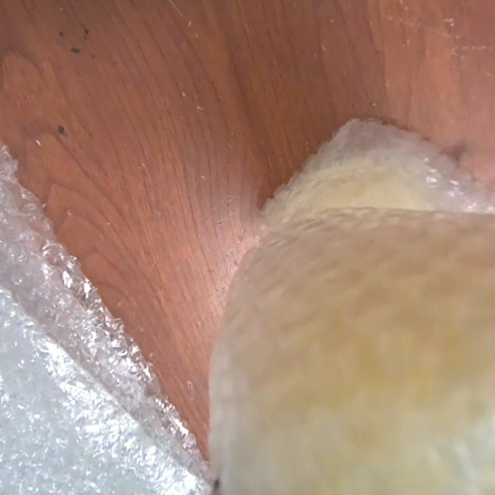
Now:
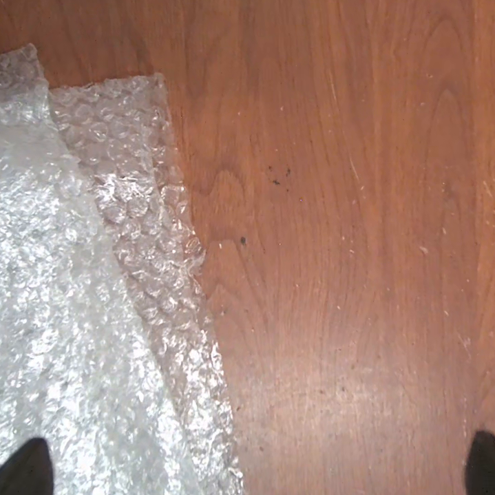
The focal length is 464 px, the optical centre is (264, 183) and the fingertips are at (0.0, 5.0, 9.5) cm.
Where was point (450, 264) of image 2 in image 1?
[343, 88]
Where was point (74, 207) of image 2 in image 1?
out of view
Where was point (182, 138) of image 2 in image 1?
out of view
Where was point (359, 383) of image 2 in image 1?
[253, 253]
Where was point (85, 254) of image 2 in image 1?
out of view
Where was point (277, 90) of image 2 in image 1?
out of view
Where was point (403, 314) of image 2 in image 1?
[289, 167]
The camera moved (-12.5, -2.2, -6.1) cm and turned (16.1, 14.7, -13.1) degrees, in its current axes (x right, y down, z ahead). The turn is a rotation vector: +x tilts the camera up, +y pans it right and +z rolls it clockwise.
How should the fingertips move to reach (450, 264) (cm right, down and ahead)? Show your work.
Same point in image 1: (343, 88)
Lens distortion: small
Corrected for the turn = (343, 88) rotated by (-16.1, -14.7, 13.1) degrees = (227, 226)
Parallax in x = 227 − 450 = -223 px
Pixels from centre = 227 − 264 = -37 px
Depth = (focal length × move right − pixels from centre × move ahead) ÷ parallax = (464 × (-12.5) − (-37) × (-6.1)) ÷ (-223) = (-5800 − 225.7) ÷ (-223) = -6025.7 ÷ (-223) = 27.0 cm
Right of the camera ≈ 10.8 cm
Down from the camera ≈ 4.4 cm
Offset = (right, down, depth) − fingertips = (10.8, 4.4, 27.0) − (0.0, 5.0, 9.5) = (10.8, -0.6, 17.5) cm
Between the fingers? no
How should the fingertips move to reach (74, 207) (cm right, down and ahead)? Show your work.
Same point in image 1: out of view, so can't triangulate
Estimated depth ≈ 20.6 cm
Right of the camera = (x − centre x) × depth ÷ focal length = (74 − 264) × 20.6 ÷ 464 = -8.4 cm
Down from the camera = (y − centre y) × depth ÷ focal length = (207 − 183) × 20.6 ÷ 464 = 1.1 cm
Offset = (right, down, depth) − fingertips = (-8.4, 1.1, 20.6) − (0.0, 5.0, 9.5) = (-8.4, -3.9, 11.1) cm
Between the fingers? no
